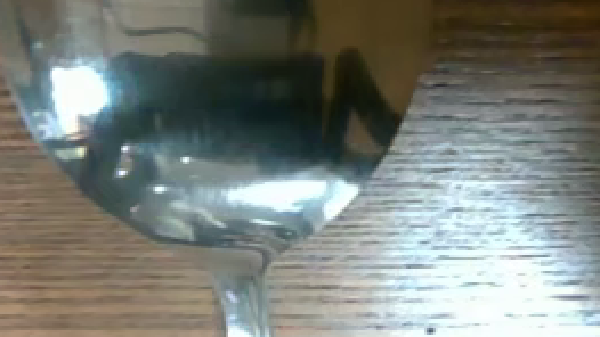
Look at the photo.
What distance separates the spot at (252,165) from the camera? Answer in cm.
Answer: 7.0cm
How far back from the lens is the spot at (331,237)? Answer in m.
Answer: 0.096m
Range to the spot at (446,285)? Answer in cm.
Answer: 10.0cm
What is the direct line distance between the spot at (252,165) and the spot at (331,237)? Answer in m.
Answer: 0.029m
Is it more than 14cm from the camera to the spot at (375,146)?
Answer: Nope
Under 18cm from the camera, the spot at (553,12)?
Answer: Yep
